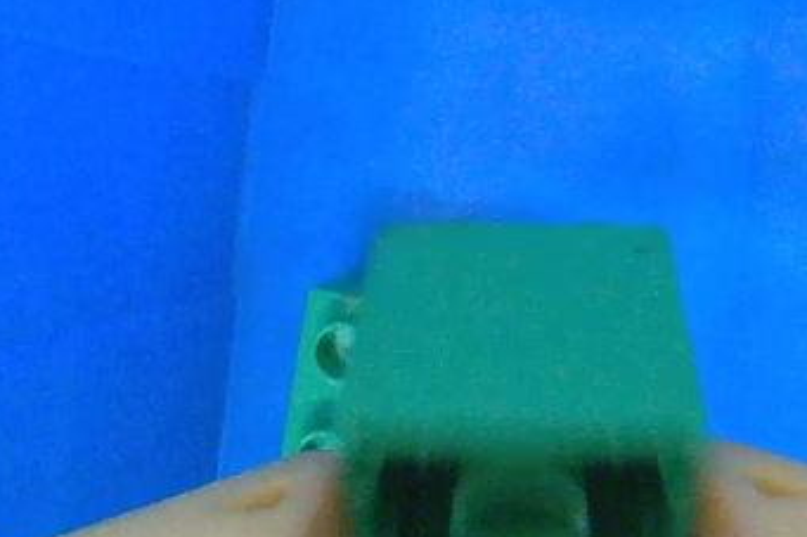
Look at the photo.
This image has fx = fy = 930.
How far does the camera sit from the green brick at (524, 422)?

Approximately 0.080m

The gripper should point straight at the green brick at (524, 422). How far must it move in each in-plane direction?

0.000m right, then 0.016m up

